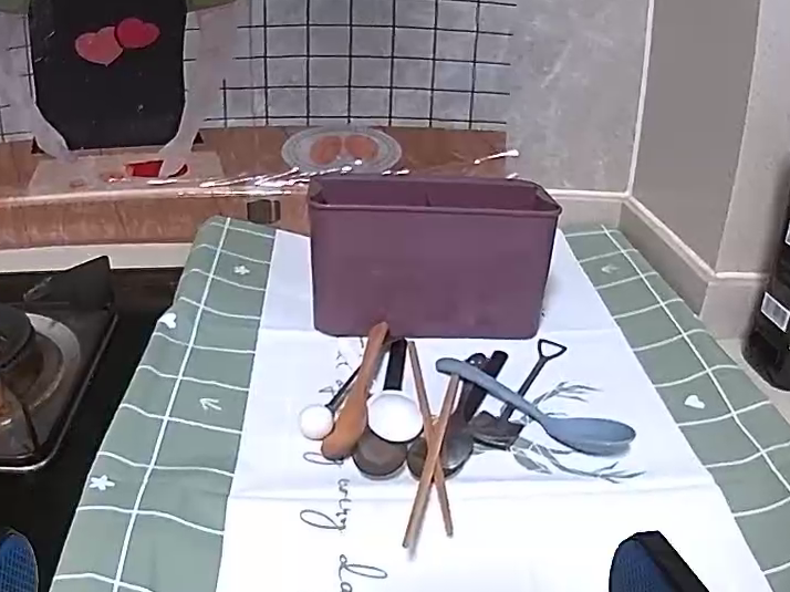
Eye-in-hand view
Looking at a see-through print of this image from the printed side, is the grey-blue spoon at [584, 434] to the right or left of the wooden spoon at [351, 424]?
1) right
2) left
1

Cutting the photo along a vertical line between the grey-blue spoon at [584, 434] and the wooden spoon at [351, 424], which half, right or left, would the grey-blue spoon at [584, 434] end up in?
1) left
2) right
2

